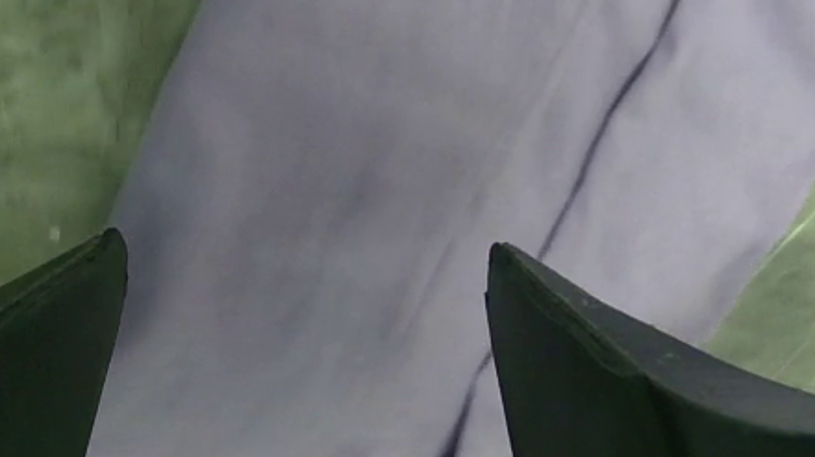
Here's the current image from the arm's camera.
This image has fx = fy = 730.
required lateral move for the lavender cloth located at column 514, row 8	right
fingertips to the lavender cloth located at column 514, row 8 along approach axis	82 mm
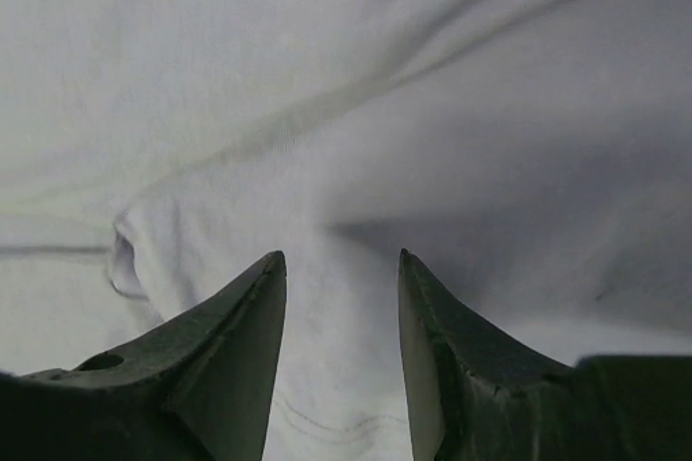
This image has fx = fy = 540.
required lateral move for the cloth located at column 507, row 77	right
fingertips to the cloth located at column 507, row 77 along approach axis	37 mm
